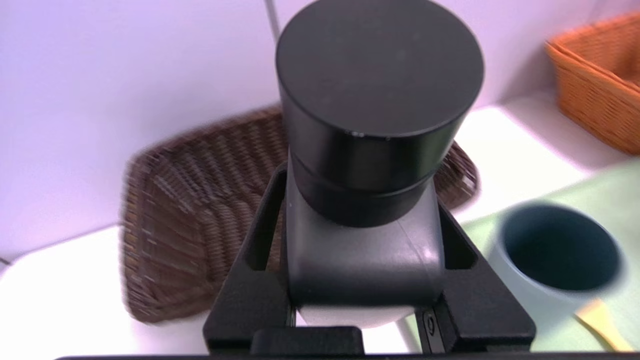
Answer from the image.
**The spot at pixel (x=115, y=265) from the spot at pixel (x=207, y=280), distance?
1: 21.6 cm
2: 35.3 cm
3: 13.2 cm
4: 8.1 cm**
3

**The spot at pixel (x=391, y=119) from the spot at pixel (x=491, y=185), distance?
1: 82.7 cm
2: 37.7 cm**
2

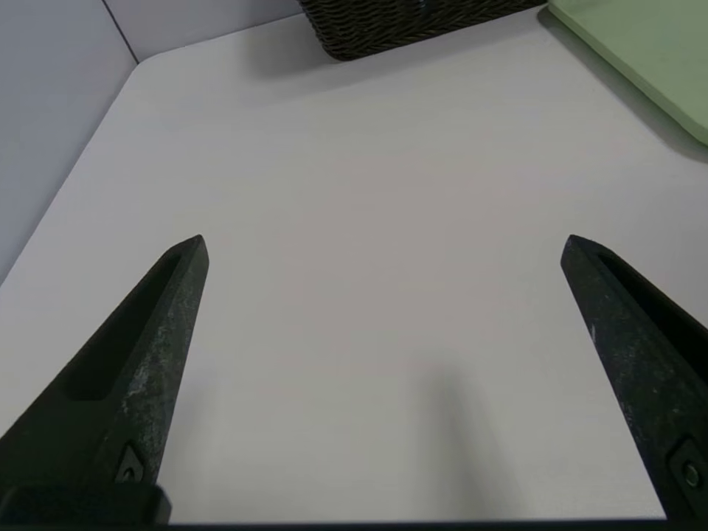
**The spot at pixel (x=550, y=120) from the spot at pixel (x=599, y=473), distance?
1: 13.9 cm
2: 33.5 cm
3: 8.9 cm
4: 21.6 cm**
4

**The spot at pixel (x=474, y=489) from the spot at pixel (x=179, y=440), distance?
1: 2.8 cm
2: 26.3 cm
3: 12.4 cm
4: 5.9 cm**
3

